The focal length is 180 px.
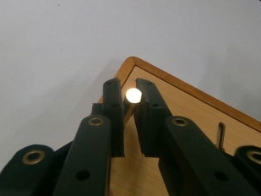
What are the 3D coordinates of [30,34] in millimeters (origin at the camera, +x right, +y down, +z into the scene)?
(-84, -53, 145)

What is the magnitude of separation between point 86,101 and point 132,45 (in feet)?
0.259

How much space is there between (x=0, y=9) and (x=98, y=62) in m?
0.094

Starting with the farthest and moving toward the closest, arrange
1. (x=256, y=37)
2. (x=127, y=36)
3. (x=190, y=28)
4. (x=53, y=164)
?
(x=256, y=37)
(x=190, y=28)
(x=127, y=36)
(x=53, y=164)

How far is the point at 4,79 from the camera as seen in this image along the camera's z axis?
0.121 metres

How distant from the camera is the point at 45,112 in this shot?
122mm

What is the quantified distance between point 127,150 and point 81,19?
0.429ft

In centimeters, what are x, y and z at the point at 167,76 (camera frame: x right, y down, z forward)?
(2.9, -1.7, 15.1)

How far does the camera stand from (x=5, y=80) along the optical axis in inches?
4.76

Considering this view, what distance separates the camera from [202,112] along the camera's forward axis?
0.488ft

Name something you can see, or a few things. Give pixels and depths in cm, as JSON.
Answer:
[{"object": "small pale wooden peg", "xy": [132, 96], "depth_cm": 9.8}]

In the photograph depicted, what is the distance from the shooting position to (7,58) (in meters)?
0.129

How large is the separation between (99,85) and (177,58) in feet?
0.310

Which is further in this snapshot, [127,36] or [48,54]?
[127,36]

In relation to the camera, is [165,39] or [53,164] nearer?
[53,164]

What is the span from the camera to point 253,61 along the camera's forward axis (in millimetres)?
253

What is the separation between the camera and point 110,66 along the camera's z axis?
0.161 meters

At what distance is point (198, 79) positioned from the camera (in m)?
0.196
